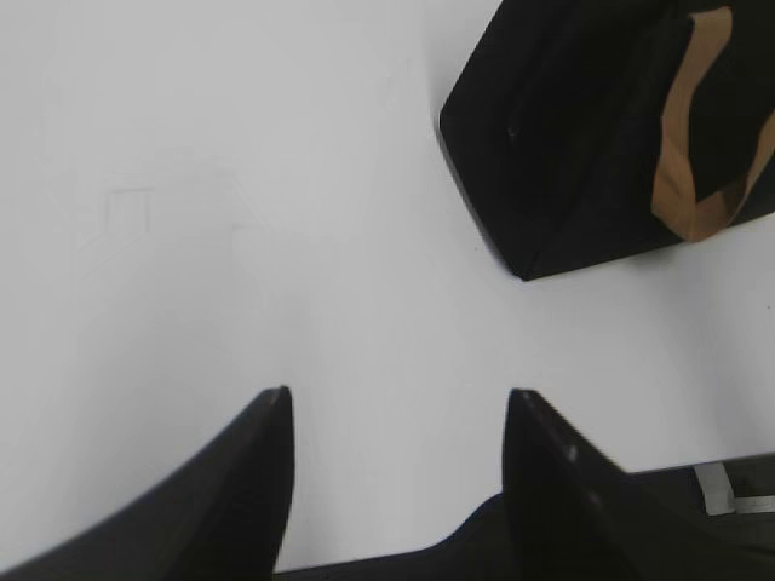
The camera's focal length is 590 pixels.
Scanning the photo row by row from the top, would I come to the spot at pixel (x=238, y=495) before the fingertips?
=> No.
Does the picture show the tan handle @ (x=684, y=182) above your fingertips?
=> Yes.
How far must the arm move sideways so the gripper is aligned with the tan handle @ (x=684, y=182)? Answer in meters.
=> About 0.191 meters to the right, I think.
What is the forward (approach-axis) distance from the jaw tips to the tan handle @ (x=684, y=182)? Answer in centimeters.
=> The tan handle @ (x=684, y=182) is 29.3 centimeters ahead.
